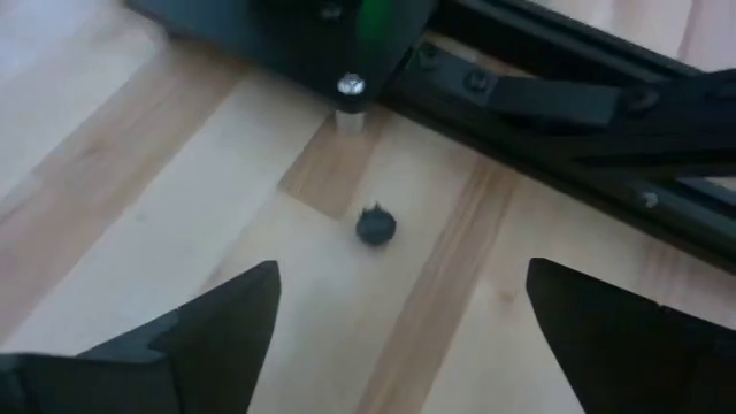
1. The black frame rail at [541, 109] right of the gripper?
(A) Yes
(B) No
(A)
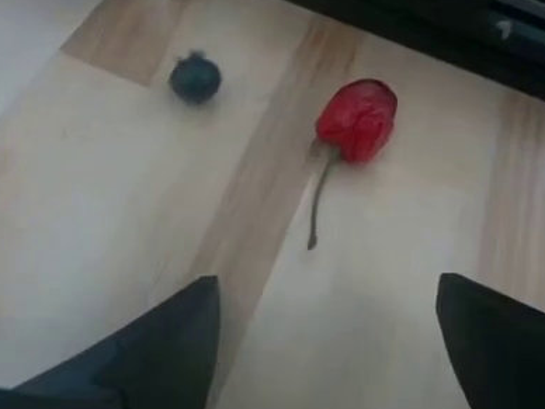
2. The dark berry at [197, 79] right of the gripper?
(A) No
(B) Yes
(A)
